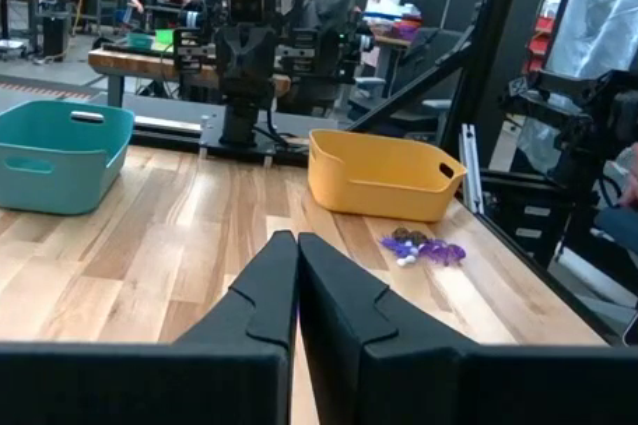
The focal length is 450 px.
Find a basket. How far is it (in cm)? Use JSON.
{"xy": [400, 165], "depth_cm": 72.0}
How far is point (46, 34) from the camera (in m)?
5.381
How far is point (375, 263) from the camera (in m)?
0.503
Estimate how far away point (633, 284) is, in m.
2.205
